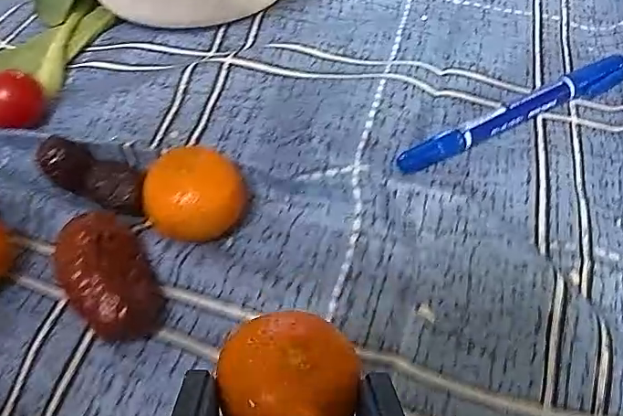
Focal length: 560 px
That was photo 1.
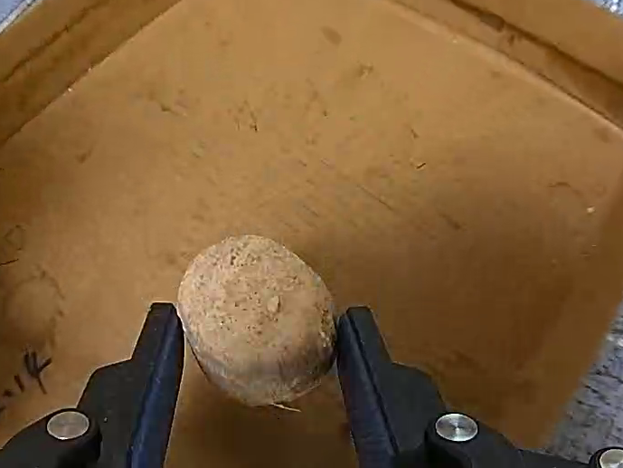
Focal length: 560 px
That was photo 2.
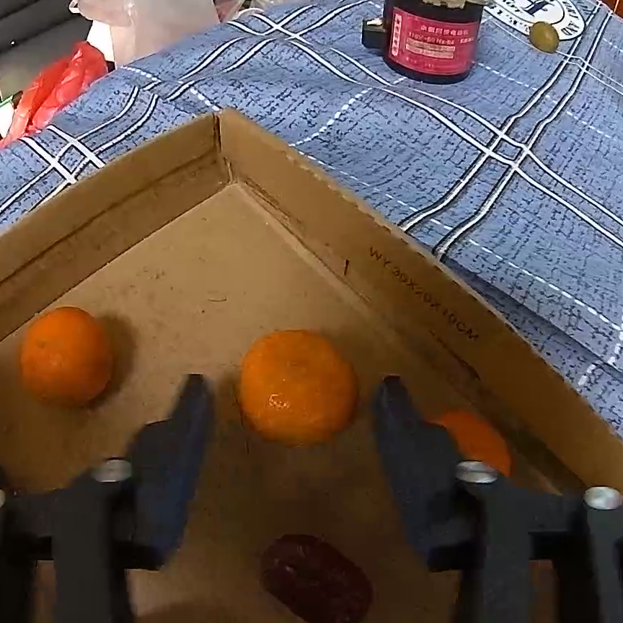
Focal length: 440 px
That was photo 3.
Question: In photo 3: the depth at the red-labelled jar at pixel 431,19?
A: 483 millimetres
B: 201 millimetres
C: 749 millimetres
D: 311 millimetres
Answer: B: 201 millimetres

